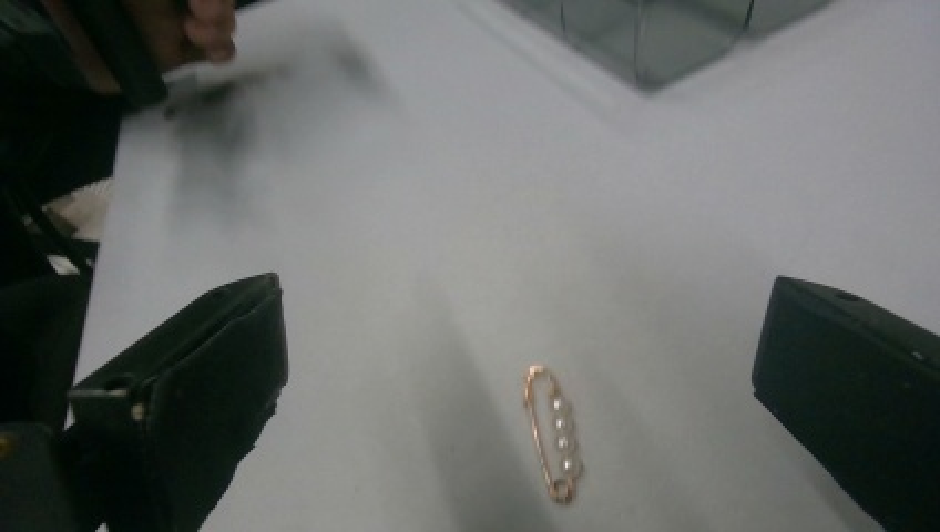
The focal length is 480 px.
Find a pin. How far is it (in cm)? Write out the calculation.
Position in the image: (559, 484)
Opposite edges: (537, 367), (570, 500)
Apparent size = √((570 - 537)² + (500 - 367)²) = 137 px
True size ≈ 3.9 cm
Depth = focal length × true size / apparent size = 480 × 3.9 / 137 = 13.7 cm
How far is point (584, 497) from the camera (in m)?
0.126
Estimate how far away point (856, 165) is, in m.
0.173
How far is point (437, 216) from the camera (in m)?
0.203
